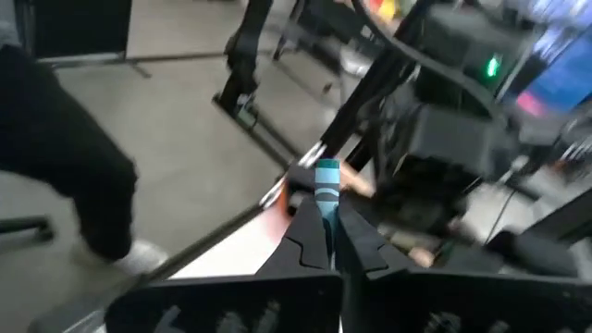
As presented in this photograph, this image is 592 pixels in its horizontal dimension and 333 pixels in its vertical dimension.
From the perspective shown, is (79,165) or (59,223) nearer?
(79,165)

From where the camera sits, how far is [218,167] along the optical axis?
1682mm

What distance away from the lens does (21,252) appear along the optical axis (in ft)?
3.17

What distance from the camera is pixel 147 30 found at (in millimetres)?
2264

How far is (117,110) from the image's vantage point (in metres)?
1.60

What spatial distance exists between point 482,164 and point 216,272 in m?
0.36

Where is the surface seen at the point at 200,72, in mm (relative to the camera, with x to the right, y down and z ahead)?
(-757, -720, 2257)

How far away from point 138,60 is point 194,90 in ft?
1.31

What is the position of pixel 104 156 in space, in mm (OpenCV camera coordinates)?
(-458, -26, 695)

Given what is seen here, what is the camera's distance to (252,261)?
455 millimetres

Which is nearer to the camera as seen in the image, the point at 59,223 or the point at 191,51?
the point at 59,223

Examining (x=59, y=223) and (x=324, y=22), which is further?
(x=324, y=22)

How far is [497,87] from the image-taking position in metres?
0.21

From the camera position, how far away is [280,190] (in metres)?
0.56

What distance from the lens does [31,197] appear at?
1091mm

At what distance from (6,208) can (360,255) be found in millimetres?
1412

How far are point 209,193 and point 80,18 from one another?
3.759ft
